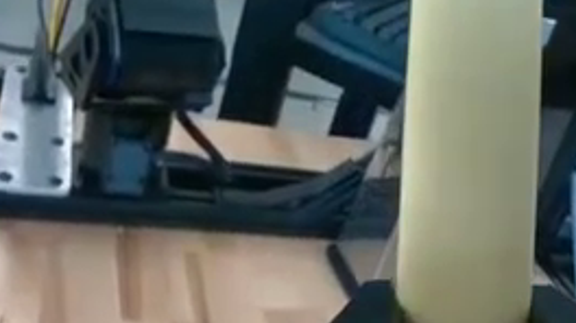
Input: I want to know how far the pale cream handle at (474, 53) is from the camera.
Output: 9.4 cm
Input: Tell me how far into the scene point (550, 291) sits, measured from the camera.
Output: 9.7 cm
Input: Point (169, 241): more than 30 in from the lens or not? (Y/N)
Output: N
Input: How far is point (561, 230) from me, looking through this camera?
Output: 60.4 cm
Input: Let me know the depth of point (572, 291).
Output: 57.9 cm
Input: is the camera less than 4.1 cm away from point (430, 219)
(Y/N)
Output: N
